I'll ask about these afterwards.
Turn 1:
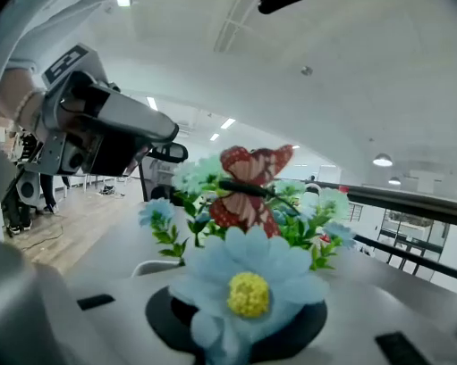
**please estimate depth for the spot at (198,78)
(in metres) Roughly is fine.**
Approx. 2.2 metres.

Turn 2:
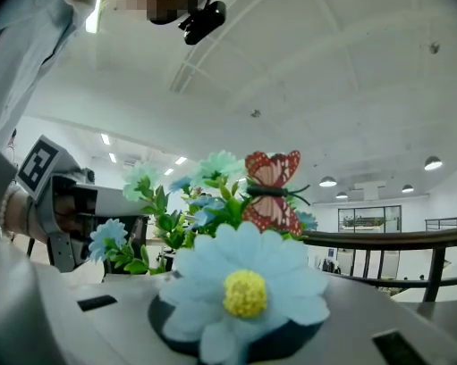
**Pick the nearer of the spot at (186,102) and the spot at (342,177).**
The spot at (186,102).

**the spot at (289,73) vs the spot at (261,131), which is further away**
The spot at (261,131).

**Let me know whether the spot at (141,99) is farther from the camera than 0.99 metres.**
Yes.

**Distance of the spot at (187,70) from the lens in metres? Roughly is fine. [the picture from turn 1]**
Approx. 2.1 metres.

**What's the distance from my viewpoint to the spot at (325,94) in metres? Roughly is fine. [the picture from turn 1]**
Approx. 2.6 metres.

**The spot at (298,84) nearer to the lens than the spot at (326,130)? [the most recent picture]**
Yes.

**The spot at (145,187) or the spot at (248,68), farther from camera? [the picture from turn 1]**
The spot at (248,68).

